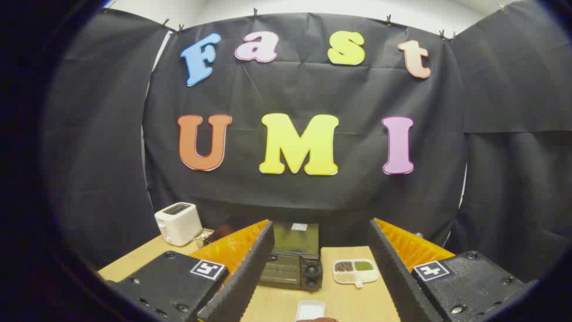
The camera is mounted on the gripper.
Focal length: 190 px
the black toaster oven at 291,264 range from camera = 42.1 cm
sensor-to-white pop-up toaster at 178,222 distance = 63.6 cm
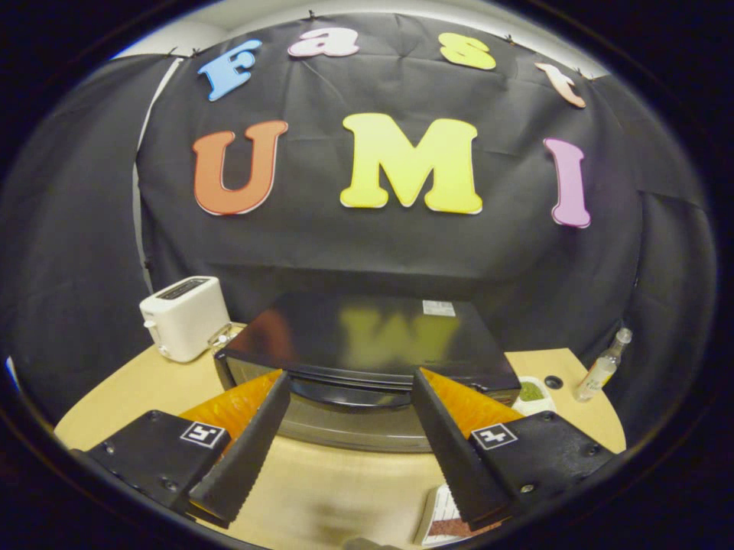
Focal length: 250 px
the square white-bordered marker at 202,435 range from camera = 5.3 cm
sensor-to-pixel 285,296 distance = 39.3 cm
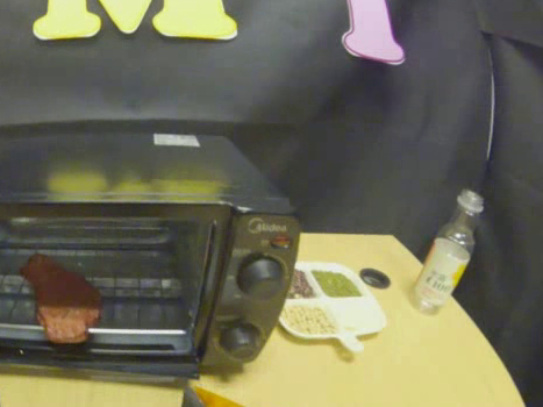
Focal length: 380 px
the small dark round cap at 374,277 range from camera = 57.3 cm
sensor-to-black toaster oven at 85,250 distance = 42.2 cm
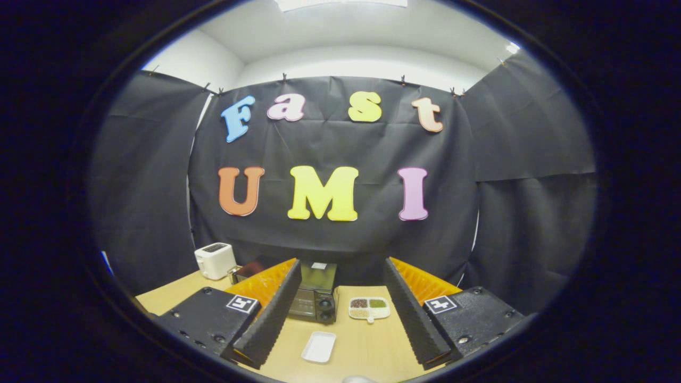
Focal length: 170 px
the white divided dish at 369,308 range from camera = 50.7 cm
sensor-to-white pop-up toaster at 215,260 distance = 54.8 cm
